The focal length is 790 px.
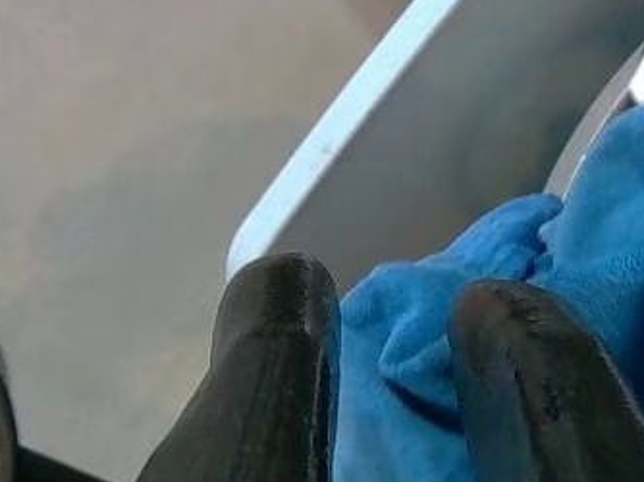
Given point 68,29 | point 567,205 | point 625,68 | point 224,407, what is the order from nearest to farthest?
point 224,407 < point 567,205 < point 625,68 < point 68,29

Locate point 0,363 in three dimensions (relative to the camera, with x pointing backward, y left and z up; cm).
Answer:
(-43.4, 17.6, -6.8)

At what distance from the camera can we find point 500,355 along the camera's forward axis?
79mm

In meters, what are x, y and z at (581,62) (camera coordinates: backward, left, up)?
(-0.323, -0.109, 0.074)

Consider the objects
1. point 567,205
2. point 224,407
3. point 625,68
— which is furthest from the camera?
point 625,68

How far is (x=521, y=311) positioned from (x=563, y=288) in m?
0.024

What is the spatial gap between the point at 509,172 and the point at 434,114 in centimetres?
4.4

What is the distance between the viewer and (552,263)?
0.120 m

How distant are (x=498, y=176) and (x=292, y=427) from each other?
27.4 centimetres

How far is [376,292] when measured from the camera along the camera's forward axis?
0.434 ft

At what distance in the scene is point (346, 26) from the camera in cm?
98.7

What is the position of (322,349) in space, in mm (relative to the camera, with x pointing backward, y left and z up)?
(-79, 0, -11)

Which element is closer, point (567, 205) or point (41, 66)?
point (567, 205)

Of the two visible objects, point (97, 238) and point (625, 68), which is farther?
point (97, 238)

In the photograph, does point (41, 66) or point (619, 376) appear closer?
point (619, 376)

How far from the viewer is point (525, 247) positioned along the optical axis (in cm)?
16.6

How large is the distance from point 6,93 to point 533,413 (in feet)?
2.836

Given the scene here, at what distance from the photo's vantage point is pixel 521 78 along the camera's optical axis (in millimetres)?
316

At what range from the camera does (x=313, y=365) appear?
0.246 ft

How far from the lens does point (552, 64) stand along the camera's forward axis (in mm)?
319

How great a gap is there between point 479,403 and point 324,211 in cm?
22.6

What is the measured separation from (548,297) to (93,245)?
0.912 meters

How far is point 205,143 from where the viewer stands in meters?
0.961
